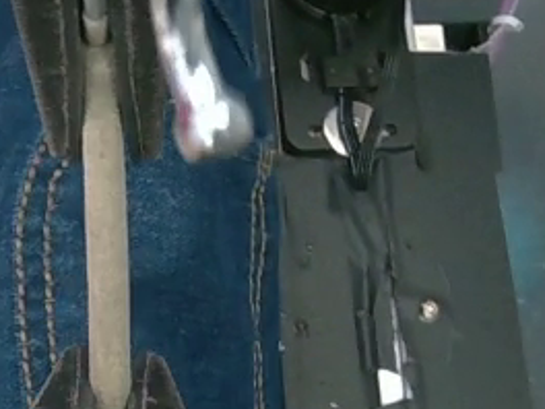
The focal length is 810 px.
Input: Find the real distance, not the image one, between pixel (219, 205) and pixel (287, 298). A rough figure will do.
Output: 20 cm.
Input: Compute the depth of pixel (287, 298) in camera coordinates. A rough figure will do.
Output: 40 cm.
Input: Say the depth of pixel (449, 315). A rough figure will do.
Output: 41 cm.
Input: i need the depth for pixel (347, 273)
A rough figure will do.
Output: 41 cm.
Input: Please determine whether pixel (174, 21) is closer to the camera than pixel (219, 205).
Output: Yes.
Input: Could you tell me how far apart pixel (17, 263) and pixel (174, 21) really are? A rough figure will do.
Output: 9 cm.
